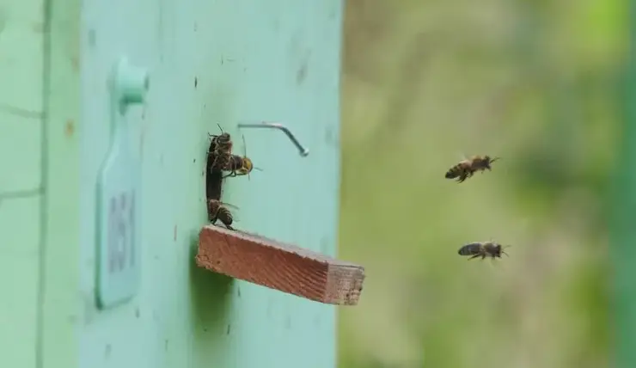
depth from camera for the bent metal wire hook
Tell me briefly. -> 297mm, roughly.
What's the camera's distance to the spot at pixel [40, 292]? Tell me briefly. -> Depth: 209mm.
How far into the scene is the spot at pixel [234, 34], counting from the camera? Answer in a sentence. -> I'd say 287mm.
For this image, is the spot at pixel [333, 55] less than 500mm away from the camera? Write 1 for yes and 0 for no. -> 1
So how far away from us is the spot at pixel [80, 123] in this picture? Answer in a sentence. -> The depth is 213mm.
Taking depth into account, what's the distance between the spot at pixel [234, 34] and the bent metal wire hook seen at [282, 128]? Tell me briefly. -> Roughly 24mm in a straight line.
